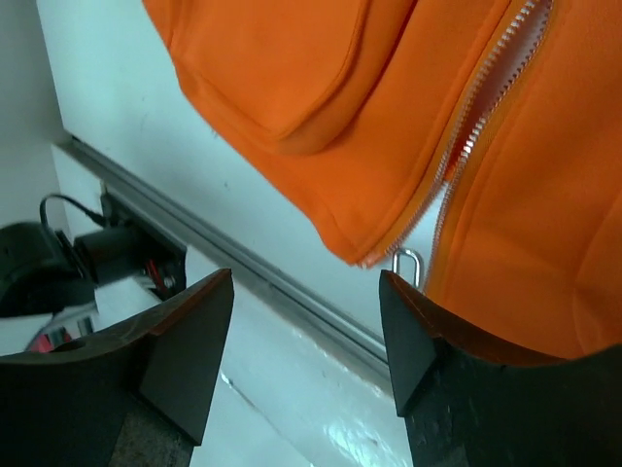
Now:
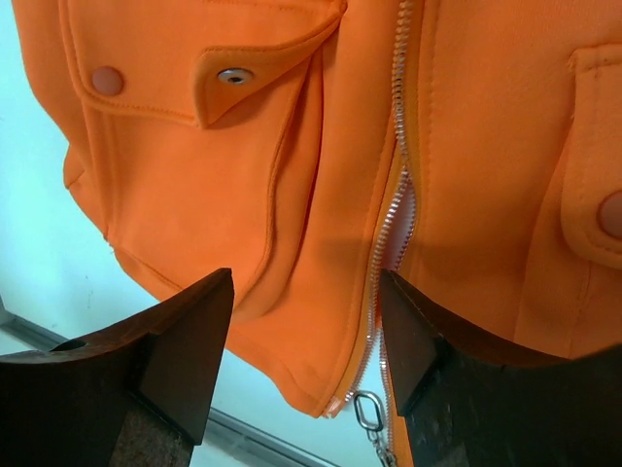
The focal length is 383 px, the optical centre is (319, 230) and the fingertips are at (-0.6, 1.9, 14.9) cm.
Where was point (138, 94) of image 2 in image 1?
out of view
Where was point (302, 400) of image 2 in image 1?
[341, 244]
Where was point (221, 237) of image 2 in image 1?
[294, 51]
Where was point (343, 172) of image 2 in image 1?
out of view
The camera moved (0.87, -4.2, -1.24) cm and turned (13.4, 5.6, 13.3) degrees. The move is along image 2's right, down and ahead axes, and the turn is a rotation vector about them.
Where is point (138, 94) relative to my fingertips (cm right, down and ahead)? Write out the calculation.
Match in image 1: out of view, so can't triangulate
Depth by eye ~ 22.0 cm
Right of the camera = (x - centre x) * depth / focal length = (138 - 319) * 22.0 / 383 = -10.4 cm
Down from the camera = (y - centre y) * depth / focal length = (94 - 230) * 22.0 / 383 = -7.8 cm
Offset = (right, down, depth) - fingertips = (-10.4, -7.8, 22.0) - (-0.6, 1.9, 14.9) = (-9.8, -9.7, 7.1) cm
If I closed now, would that point be between the fingertips? no
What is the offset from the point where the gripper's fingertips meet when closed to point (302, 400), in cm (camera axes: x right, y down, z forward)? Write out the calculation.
Match in image 1: (341, 244)
Lens distortion: small
Without the rotation = (341, 244) rotated by (-13.4, -5.6, -13.3) degrees = (317, 334)
Parallax in y = 334 - 400 = -66 px
Pixels from centre = 334 - 230 = 104 px
Depth = (focal length * move down - pixels from centre * move ahead) / parallax = (383 * (-4.2) - 104 * (-1.24)) / (-66) = (-1608.6 - (-128.96)) / (-66) = -1479.64 / (-66) = 22.4 cm
Right of the camera = (x - centre x) * depth / focal length = (302 - 319) * 22.4 / 383 = -1.0 cm
Down from the camera = (y - centre y) * depth / focal length = (400 - 230) * 22.4 / 383 = 9.9 cm
Offset = (right, down, depth) - fingertips = (-1.0, 9.9, 22.4) - (-0.6, 1.9, 14.9) = (-0.4, 8.0, 7.5) cm
If I closed now, would that point be between the fingertips? no
